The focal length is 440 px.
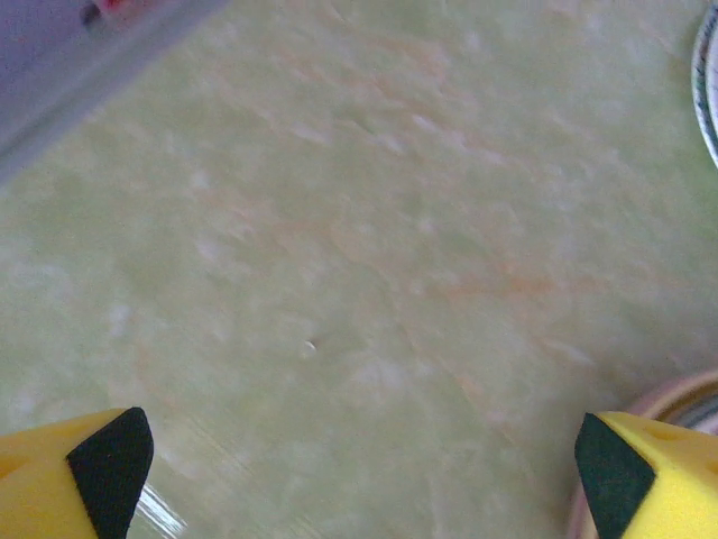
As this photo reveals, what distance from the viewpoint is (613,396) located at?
243 millimetres

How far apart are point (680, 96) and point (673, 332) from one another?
159 millimetres

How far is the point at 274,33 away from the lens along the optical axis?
0.274 m

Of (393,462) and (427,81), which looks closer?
(393,462)

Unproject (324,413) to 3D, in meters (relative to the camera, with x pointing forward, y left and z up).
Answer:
(0.228, 0.018, -0.075)

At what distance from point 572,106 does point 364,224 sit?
0.159m

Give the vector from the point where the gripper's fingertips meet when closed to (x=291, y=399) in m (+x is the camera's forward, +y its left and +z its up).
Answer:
(0.133, 0.036, -0.038)

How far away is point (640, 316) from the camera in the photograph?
25.5cm

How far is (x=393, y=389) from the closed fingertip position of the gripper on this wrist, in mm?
144

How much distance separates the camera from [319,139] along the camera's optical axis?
0.856ft

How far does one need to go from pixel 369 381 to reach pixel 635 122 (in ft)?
0.778

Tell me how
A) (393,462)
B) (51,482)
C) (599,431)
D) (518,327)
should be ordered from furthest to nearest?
(518,327), (393,462), (599,431), (51,482)

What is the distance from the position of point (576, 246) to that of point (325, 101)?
0.173m

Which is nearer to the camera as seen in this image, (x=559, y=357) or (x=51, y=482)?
(x=51, y=482)

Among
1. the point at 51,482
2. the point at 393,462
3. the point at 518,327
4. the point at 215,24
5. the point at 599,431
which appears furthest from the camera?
the point at 215,24

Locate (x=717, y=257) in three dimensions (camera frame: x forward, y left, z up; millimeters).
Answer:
(267, -219, 7)

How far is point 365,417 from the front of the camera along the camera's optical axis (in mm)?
230

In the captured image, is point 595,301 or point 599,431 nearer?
point 599,431

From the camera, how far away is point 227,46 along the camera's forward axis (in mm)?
269

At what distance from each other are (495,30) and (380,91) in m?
0.092

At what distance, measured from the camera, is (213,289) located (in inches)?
9.33

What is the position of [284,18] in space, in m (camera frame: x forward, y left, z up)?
(0.276, 0.047, 0.158)

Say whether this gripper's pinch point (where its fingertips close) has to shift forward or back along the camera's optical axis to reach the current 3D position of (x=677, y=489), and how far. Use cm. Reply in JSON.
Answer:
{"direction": "back", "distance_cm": 2.7}

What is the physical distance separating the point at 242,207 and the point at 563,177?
0.635ft

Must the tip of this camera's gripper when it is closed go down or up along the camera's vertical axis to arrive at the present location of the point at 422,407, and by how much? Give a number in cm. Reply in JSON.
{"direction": "down", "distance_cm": 4.3}

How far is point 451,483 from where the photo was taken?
22.7 cm

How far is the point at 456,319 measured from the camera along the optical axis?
0.245 meters
